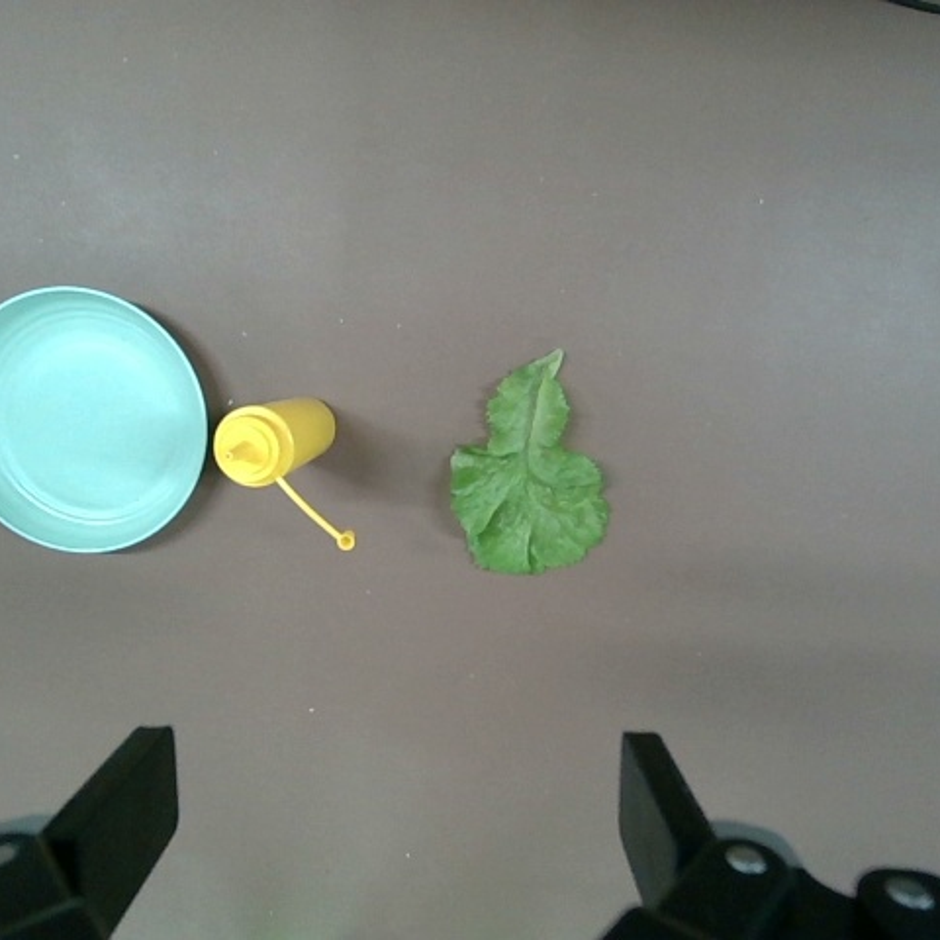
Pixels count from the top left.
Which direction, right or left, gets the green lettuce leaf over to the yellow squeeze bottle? left
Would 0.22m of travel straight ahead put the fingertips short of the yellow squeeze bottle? yes
